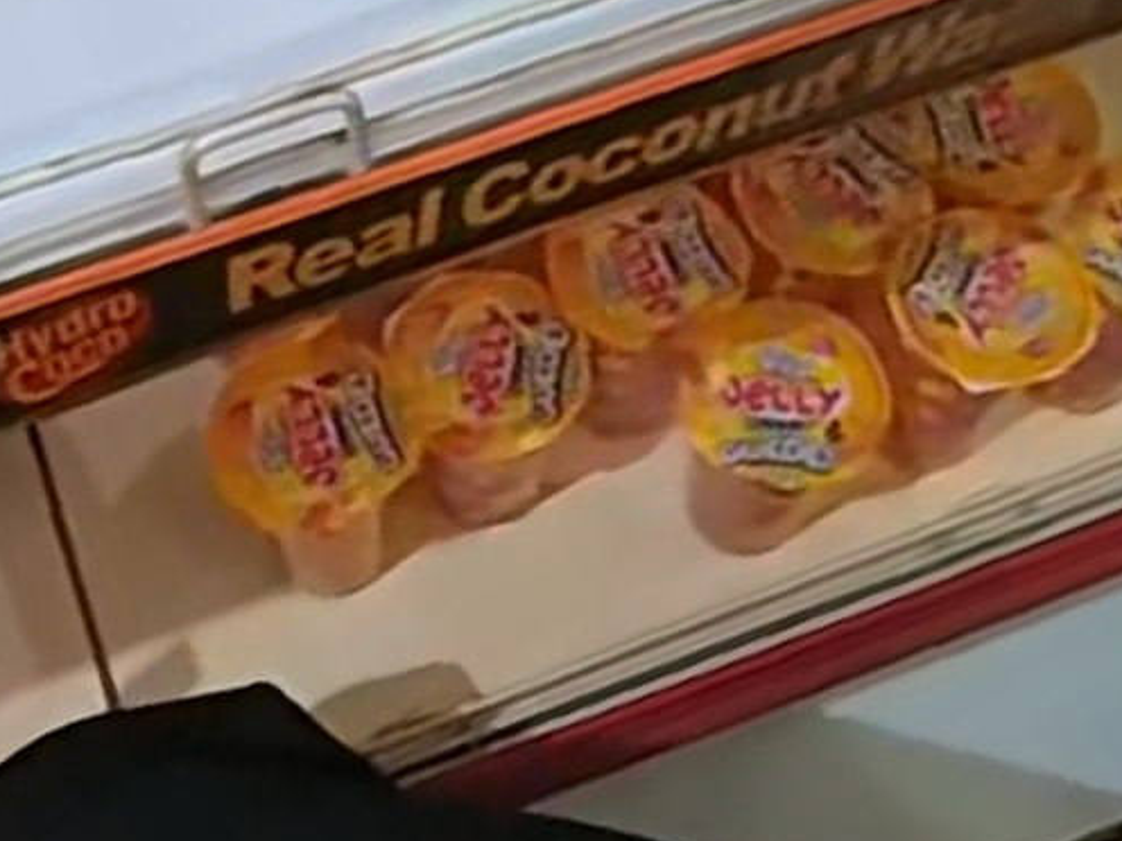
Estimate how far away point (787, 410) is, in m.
0.630
